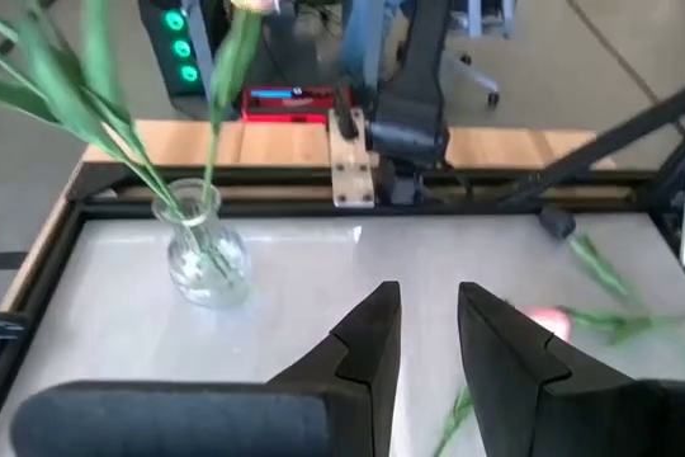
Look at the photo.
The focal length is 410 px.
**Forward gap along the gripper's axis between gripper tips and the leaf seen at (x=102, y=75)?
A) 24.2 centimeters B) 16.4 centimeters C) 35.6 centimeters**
B) 16.4 centimeters

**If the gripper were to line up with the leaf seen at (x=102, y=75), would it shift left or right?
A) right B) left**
B) left

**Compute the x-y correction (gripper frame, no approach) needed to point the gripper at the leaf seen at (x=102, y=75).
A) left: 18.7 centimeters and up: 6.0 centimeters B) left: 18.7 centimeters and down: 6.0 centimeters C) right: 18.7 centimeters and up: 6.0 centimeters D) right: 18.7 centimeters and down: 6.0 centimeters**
A) left: 18.7 centimeters and up: 6.0 centimeters

